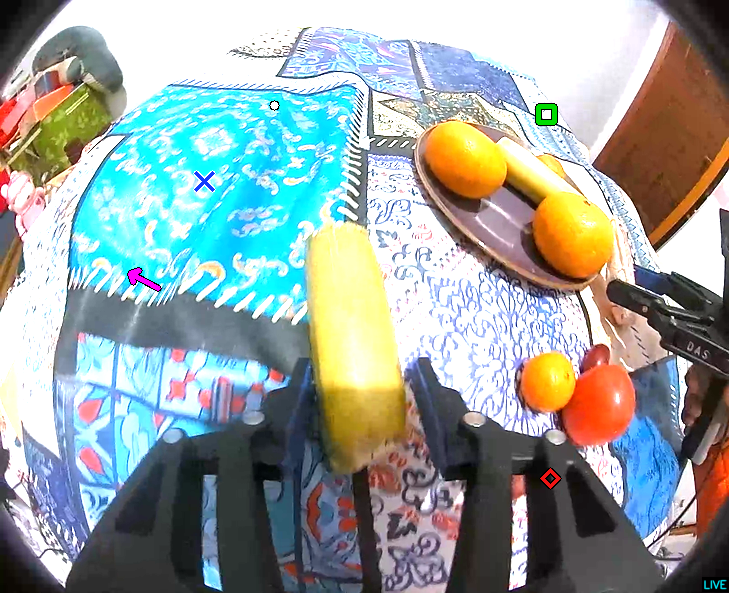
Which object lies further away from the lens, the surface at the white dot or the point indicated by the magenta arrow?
The surface at the white dot.
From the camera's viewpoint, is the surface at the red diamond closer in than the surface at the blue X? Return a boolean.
True
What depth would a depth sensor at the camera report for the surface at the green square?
14.4 in.
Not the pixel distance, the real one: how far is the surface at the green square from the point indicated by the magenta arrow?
24.9 in.
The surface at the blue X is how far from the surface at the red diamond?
8.9 in.
